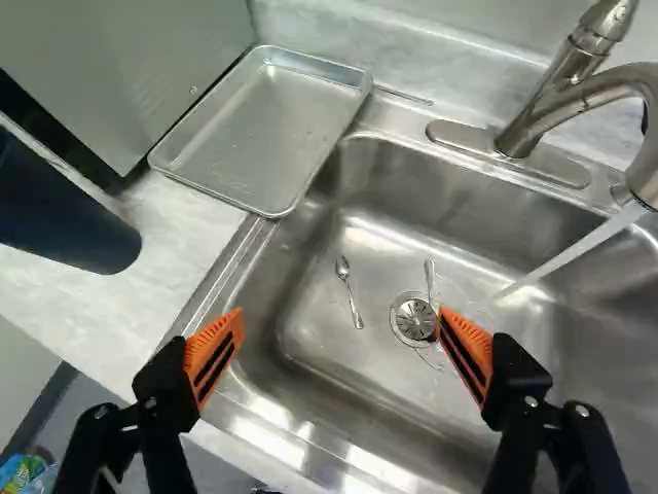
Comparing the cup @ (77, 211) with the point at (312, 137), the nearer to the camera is the cup @ (77, 211).
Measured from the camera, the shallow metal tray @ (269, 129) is 15.5 inches away.
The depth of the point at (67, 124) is 9.6 inches.
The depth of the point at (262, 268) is 12.8 inches.
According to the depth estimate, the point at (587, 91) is 9.0 inches from the camera.
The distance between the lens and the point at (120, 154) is 12.0 inches.
